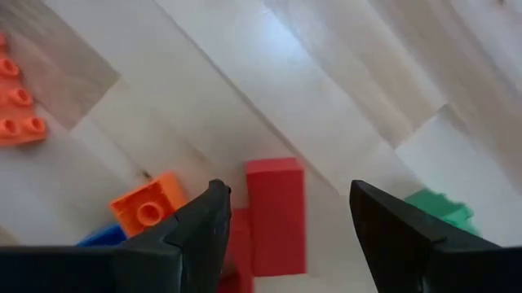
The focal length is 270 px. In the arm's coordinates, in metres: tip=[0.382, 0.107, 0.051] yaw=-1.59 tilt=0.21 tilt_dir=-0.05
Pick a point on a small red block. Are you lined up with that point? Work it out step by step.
Small red block: at (274, 174)
Where the gripper would land: (285, 177)
Gap right in the picture ~ -0.005 m
Gap up in the picture ~ 0.001 m
Picture right, in the arm's axes = (cos(yaw), sin(yaw)) = (cos(-1.59), sin(-1.59)) = (-0.019, -1.000)
Picture up, in the arm's axes = (-sin(yaw), cos(yaw)) = (1.000, -0.019)
Move = gap right * picture right + gap up * picture up = -0.005 * (-0.019, -1.000) + 0.001 * (1.000, -0.019) = (0.001, 0.005) m
Goal = tip + move = (0.382, 0.107) + (0.001, 0.005) = (0.383, 0.112) m
Distance to move = sqrt(0.001**2 + 0.005**2) = 0.005 m
Lined up (within 0.02 m)? 0.005 < 0.02, so yes
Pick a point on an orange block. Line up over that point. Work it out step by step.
Orange block: at (145, 206)
Where the gripper would land: (285, 177)
Gap right in the picture ~ -0.074 m
Gap up in the picture ~ -0.017 m
Picture right, in the arm's axes = (cos(yaw), sin(yaw)) = (cos(-1.59), sin(-1.59)) = (-0.019, -1.000)
Picture up, in the arm's axes = (-sin(yaw), cos(yaw)) = (1.000, -0.019)
Move = gap right * picture right + gap up * picture up = -0.074 * (-0.019, -1.000) + (-0.017) * (1.000, -0.019) = (-0.016, 0.074) m
Goal = tip + move = (0.382, 0.107) + (-0.016, 0.074) = (0.366, 0.181) m
Distance to move = sqrt((-0.016)**2 + 0.074**2) = 0.076 m
Lined up before the move (within 0.02 m)? 0.076 >= 0.02, so no
